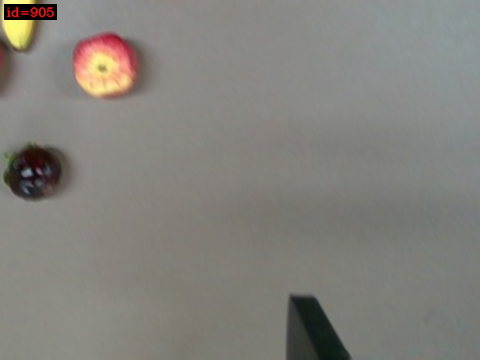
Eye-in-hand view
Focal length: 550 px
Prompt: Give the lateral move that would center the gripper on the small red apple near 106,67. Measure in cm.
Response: left by 4.6 centimeters

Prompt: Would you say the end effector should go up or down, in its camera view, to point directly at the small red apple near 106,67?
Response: up

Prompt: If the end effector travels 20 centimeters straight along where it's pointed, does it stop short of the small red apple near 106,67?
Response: yes

